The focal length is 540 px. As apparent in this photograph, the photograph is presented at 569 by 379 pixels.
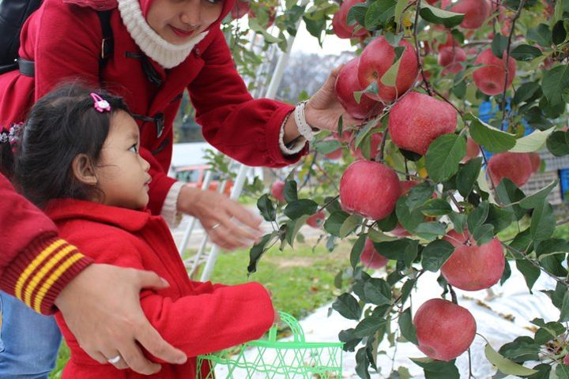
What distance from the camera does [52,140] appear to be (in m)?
0.90

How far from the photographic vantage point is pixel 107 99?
3.16ft

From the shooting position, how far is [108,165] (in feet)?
2.96

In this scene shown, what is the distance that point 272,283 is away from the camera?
13.0ft

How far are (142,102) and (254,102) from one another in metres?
0.28

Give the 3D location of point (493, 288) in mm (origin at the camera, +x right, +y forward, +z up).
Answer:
(990, 2541, -470)

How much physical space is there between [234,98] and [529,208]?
0.80 m

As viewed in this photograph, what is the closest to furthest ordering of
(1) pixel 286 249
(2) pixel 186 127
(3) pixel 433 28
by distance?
(3) pixel 433 28, (1) pixel 286 249, (2) pixel 186 127

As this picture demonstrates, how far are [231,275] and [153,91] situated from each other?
315cm

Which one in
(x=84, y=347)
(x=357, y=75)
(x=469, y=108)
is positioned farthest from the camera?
(x=469, y=108)

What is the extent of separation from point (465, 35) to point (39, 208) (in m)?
1.85

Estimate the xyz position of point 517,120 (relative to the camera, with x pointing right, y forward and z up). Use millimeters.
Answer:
(505, 1163, 150)

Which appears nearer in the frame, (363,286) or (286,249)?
(363,286)

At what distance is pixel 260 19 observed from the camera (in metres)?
1.59

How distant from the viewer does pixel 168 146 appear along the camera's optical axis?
1.33 m

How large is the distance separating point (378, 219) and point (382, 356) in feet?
4.43

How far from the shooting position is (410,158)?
82 cm

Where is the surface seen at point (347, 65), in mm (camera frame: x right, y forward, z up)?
(113, 964, 222)

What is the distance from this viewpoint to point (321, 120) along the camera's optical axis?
116 cm

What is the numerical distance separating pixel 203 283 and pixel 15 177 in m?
0.39

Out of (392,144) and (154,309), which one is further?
(392,144)

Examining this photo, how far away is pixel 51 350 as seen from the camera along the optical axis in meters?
1.20

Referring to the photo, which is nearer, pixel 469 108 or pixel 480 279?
pixel 480 279
